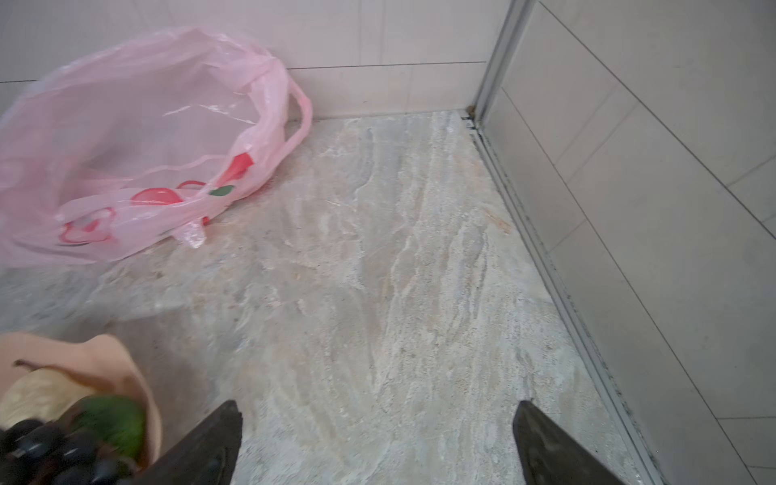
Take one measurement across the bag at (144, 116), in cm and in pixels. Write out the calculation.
Actual span ≈ 28.7 cm
Endpoints: (132, 40), (164, 238)
Apparent span = √((164 − 132)² + (238 − 40)²) = 201 px
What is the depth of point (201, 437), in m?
0.08
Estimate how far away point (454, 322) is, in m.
0.35
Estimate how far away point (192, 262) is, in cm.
36.7
